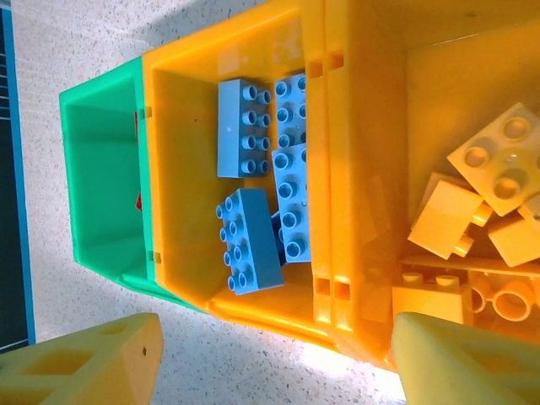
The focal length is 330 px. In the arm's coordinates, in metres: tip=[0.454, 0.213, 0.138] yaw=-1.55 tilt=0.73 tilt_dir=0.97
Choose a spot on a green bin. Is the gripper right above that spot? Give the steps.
Green bin: pixel (101, 168)
Spot straight below the gripper: (344, 287)
Offset right in the image ≈ -0.237 m
Offset up in the image ≈ 0.058 m
Image right, in the arm's axes = (cos(yaw), sin(yaw)) = (cos(-1.55), sin(-1.55)) = (0.021, -1.000)
Image up, in the arm's axes = (-sin(yaw), cos(yaw)) = (1.000, 0.021)
Move = offset right * image right + offset up * image up = -0.237 * (0.021, -1.000) + 0.058 * (1.000, 0.021) = (0.053, 0.238) m
Target = tip + move = (0.454, 0.213) + (0.053, 0.238) = (0.507, 0.451) m
Distance to move = sqrt(0.053^2 + 0.238^2) = 0.244 m
Lined up (within 0.02 m)? 0.244 >= 0.02, so no
